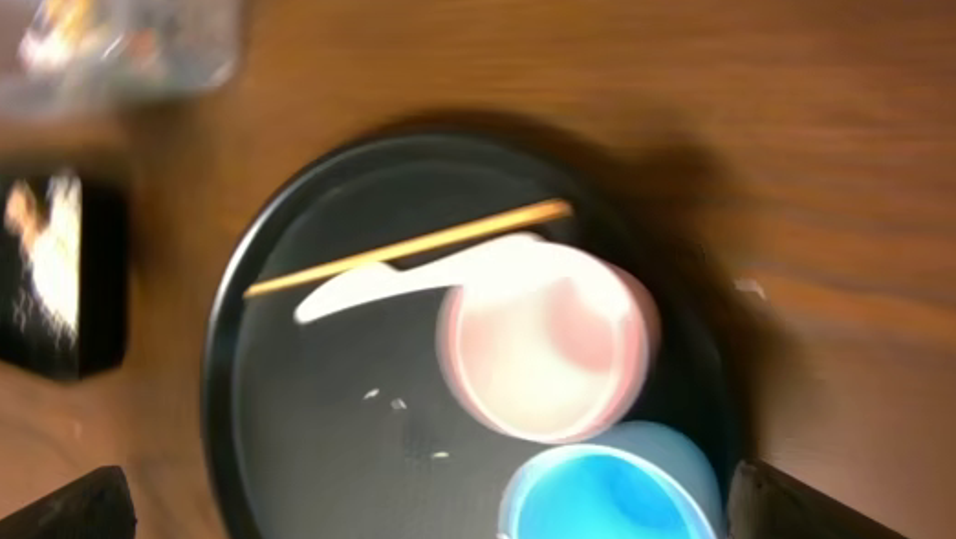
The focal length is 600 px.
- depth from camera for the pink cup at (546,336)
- 24.3 cm
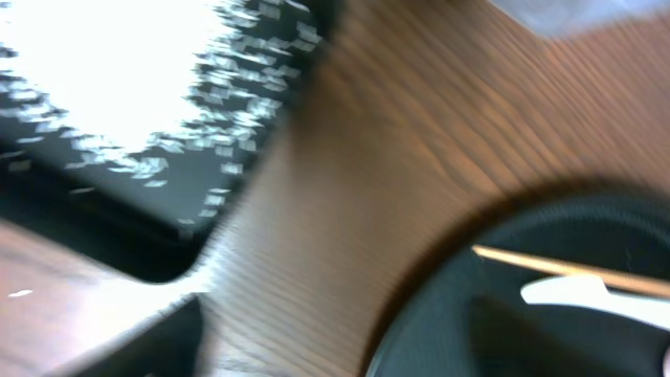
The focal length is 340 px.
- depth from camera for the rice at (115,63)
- 18.7 cm
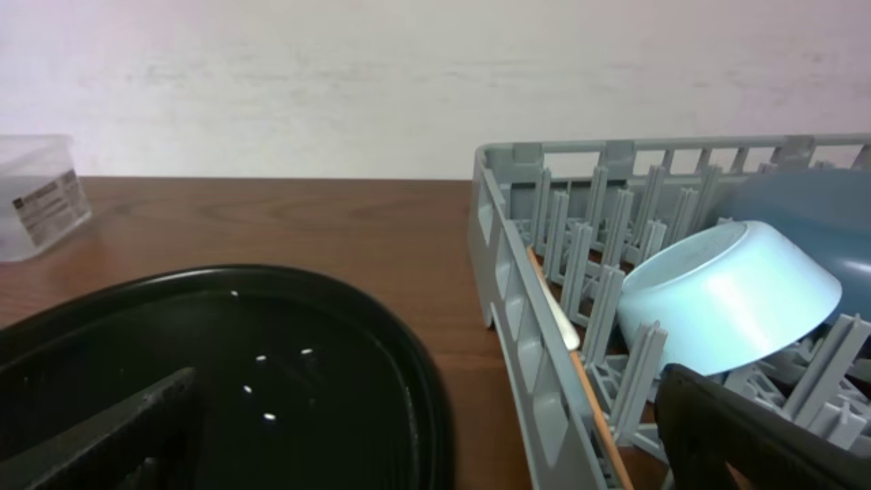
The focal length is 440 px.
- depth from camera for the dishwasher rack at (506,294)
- 29.4 cm
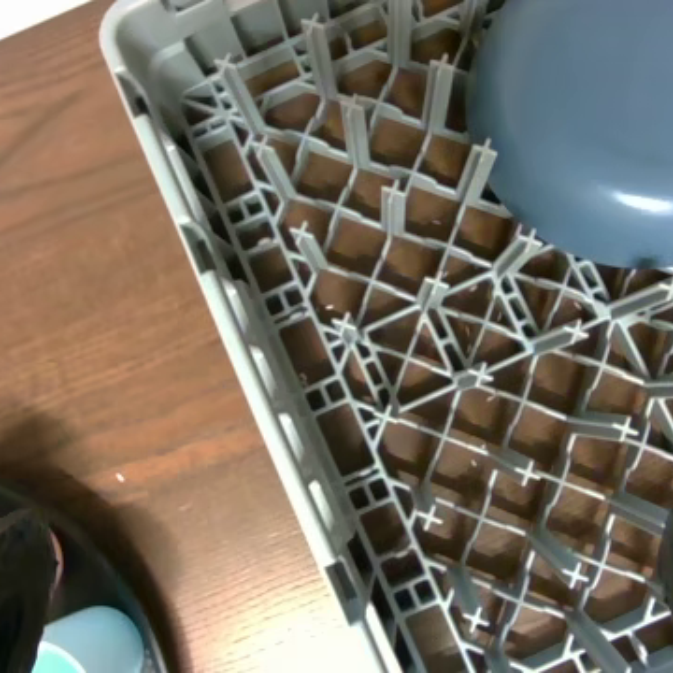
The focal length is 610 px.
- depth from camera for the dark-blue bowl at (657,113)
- 30.7 cm
